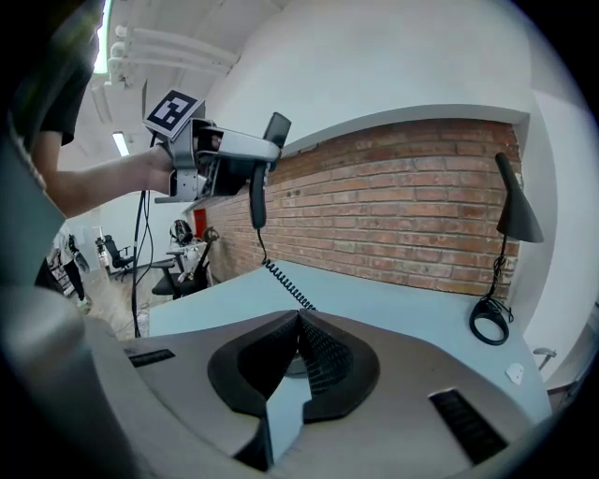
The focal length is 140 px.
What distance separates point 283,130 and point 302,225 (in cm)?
65.2

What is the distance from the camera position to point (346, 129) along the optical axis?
0.468 meters

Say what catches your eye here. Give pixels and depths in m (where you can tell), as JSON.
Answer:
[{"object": "cord", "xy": [285, 282]}, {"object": "handset", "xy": [257, 193], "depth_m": 0.187}]

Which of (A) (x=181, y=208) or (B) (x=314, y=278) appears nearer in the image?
(B) (x=314, y=278)

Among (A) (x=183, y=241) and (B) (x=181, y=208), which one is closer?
(A) (x=183, y=241)

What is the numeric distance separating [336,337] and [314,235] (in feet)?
2.348

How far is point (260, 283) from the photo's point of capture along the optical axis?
2.173 feet

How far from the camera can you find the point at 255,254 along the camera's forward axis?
3.962 ft

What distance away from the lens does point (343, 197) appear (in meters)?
0.626

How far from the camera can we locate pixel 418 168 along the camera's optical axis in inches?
15.88

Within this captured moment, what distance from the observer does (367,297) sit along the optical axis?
49.2 cm

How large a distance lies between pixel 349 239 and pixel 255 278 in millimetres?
518

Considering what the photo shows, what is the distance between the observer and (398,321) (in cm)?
34.3

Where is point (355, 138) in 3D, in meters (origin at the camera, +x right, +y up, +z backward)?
(0.245, 0.459, -0.525)

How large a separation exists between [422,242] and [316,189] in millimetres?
543

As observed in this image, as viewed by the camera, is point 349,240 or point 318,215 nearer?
point 349,240

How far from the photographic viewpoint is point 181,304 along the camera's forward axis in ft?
1.542

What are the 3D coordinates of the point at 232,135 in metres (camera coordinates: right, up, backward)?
(-0.079, 0.126, -0.134)
